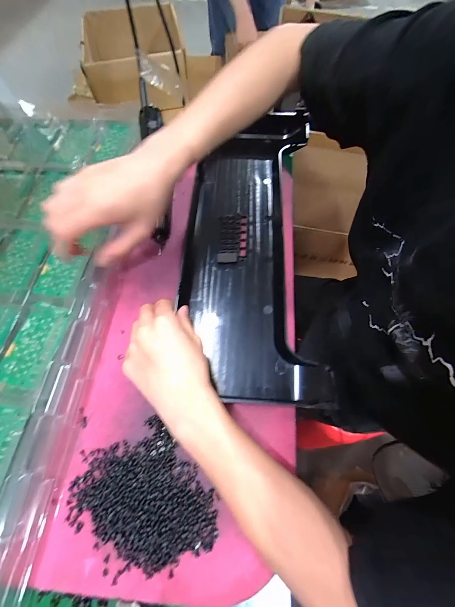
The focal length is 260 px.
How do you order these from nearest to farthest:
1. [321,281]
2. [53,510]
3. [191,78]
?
1. [53,510]
2. [321,281]
3. [191,78]

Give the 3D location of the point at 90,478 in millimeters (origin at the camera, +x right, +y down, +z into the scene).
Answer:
(-145, 185, 279)

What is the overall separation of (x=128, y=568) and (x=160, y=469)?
8.4cm

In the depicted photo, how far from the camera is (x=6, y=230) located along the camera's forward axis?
1.201 feet

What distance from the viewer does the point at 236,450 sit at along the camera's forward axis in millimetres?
236

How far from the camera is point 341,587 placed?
0.21 metres

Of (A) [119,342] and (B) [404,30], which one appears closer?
(B) [404,30]

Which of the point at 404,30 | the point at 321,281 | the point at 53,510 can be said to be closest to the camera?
the point at 404,30

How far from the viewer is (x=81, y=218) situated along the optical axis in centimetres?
24.1

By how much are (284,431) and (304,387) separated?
2.18 inches

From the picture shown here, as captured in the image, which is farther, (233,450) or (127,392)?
(127,392)

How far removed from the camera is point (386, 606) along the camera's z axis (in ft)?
0.66

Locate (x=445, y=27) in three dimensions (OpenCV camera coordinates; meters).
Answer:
(0.182, -0.231, 0.220)

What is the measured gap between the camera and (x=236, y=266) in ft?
1.26

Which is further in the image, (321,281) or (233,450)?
(321,281)

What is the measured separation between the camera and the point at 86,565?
0.25 meters

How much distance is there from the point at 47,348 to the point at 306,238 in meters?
0.74

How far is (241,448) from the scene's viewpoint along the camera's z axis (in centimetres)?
23.7

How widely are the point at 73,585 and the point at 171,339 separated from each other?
24.5cm

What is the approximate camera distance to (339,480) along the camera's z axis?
79.0 centimetres

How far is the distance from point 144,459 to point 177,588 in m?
0.11

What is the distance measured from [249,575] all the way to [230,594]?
2.4 cm

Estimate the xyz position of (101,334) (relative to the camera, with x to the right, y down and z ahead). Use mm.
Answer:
(-163, 41, 343)
